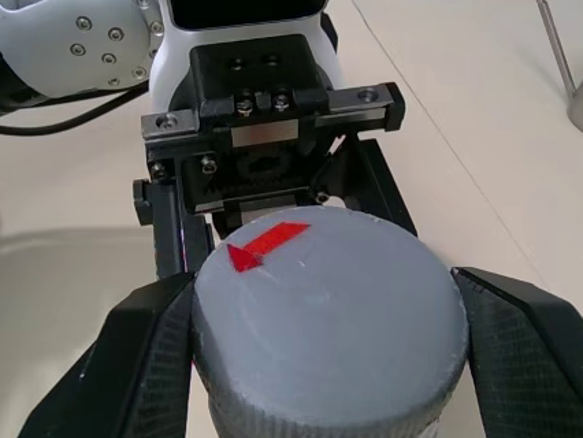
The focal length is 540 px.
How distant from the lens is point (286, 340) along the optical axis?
8.5 centimetres

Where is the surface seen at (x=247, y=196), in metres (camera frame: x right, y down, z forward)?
(-0.014, -0.007, 0.167)

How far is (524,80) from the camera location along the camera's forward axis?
0.55 metres

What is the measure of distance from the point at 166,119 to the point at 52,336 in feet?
0.70

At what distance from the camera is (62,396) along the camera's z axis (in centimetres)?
6.4

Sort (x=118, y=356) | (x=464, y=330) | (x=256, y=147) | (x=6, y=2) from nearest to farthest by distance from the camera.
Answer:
(x=118, y=356) → (x=464, y=330) → (x=256, y=147) → (x=6, y=2)

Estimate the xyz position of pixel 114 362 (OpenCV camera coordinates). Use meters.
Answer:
(-0.023, 0.019, 0.069)

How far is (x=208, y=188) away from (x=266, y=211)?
0.081 feet

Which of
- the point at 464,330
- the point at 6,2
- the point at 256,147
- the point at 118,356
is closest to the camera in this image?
the point at 118,356

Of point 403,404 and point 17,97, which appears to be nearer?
point 403,404

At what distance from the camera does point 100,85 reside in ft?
0.73

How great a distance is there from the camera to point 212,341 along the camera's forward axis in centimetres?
8.8

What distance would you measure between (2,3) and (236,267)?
6.23 inches

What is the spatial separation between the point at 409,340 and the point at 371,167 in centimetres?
8.0

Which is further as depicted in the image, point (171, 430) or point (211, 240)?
point (211, 240)

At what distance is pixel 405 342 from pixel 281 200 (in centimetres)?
9.3

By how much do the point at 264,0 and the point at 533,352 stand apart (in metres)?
0.11

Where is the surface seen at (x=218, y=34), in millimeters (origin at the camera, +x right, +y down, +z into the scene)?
(-20, -50, 149)

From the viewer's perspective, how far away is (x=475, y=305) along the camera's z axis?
0.10 metres

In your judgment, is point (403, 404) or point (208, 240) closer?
point (403, 404)

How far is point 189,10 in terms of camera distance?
0.455 feet

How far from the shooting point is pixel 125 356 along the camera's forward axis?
0.230ft

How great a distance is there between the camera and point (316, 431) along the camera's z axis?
0.08 m
